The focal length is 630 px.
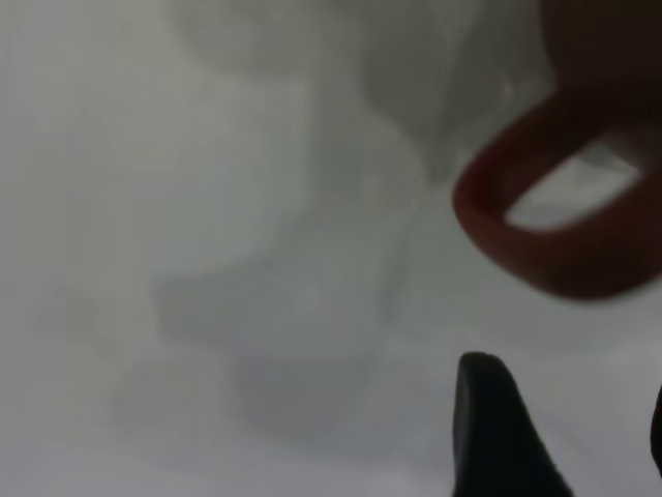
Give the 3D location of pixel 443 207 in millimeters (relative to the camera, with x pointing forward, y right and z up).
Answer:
(186, 31, 14)

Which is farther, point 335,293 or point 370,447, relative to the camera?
point 370,447

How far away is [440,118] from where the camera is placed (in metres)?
0.177

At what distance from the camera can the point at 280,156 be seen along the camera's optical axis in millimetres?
180

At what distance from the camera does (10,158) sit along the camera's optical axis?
7.10 inches

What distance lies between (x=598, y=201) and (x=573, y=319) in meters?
0.039

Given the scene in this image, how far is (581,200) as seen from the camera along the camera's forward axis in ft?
0.609

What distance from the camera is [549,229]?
18.9 centimetres

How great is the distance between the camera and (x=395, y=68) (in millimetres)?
171

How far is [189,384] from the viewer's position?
208 mm

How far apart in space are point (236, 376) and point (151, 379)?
2.8 cm

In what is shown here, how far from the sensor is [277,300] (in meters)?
0.197

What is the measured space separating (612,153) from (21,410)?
20.2cm

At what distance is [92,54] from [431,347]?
5.16 inches

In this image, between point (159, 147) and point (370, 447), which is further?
point (370, 447)

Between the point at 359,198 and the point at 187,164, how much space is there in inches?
1.97

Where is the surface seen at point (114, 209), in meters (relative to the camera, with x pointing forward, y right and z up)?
(0.186, -0.065, 0.014)

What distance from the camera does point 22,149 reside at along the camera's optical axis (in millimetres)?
179

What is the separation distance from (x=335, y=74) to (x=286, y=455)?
0.421ft

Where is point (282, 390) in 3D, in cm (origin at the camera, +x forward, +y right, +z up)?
(21.0, -1.8, -4.5)
